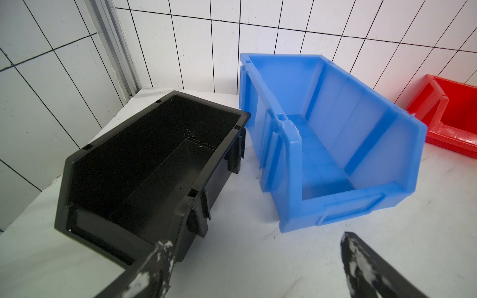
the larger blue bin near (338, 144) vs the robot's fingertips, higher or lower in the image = higher
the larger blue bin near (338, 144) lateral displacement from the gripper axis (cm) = right 15.5
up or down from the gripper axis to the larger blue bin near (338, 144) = down
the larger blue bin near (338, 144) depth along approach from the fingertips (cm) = 19.5
